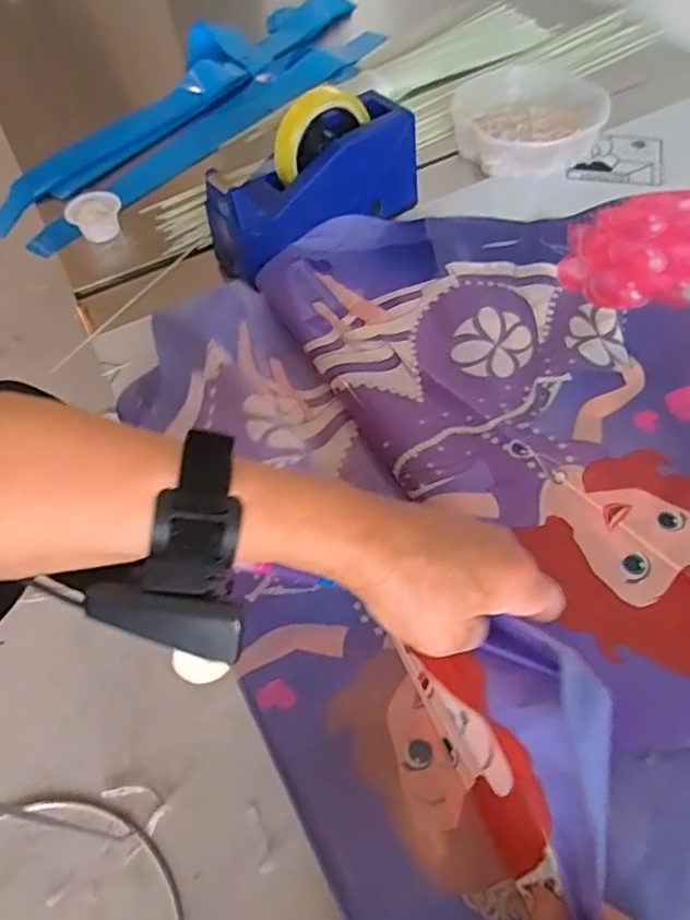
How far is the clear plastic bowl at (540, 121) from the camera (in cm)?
70.2
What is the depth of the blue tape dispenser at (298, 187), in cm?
59.8
